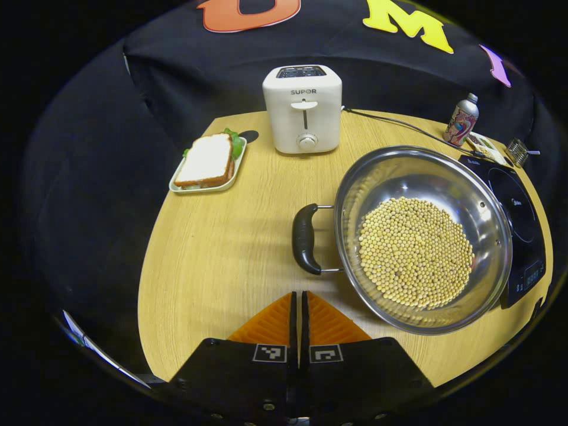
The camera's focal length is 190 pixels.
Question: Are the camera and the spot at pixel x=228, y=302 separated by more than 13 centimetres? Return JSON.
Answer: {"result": true}

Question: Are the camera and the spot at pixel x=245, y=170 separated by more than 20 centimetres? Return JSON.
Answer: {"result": true}

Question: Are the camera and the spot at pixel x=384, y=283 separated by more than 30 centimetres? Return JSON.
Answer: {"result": false}

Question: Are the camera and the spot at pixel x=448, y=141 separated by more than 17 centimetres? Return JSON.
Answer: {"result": true}

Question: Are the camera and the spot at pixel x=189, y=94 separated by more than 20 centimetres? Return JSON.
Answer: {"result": true}

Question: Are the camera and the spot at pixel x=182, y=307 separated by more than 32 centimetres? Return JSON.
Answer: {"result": false}

